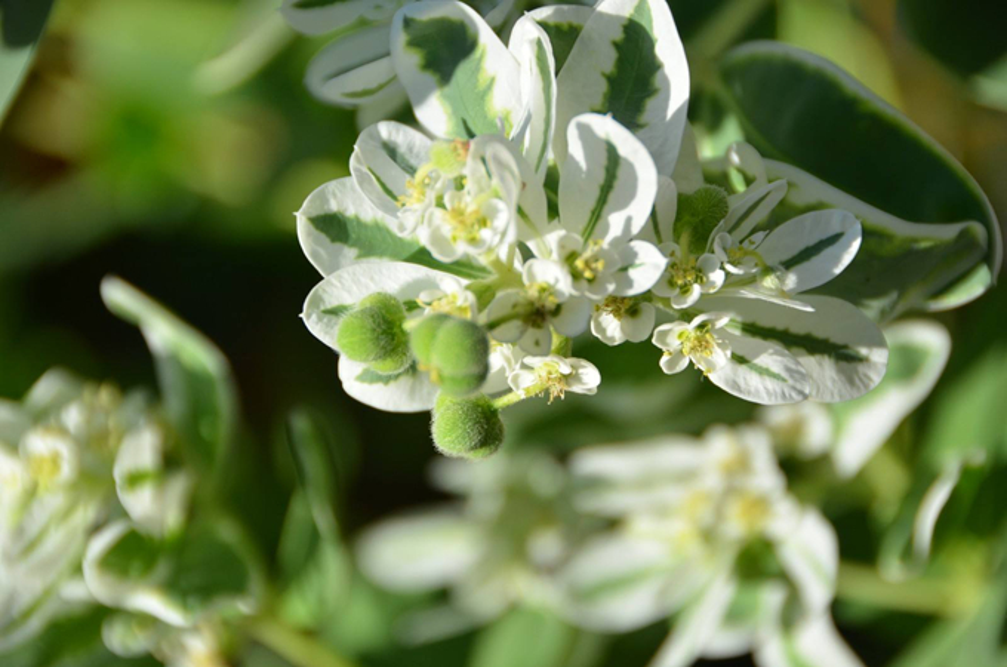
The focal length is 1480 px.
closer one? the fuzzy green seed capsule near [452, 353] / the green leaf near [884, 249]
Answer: fuzzy green seed capsule
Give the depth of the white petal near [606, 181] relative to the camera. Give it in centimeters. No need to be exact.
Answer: 13
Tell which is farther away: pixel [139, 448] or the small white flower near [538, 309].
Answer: pixel [139, 448]
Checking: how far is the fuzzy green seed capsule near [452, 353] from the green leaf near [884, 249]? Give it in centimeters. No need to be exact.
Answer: 5
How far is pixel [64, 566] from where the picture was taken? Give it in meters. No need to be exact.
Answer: 0.17
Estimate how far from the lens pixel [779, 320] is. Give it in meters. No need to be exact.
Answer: 0.14
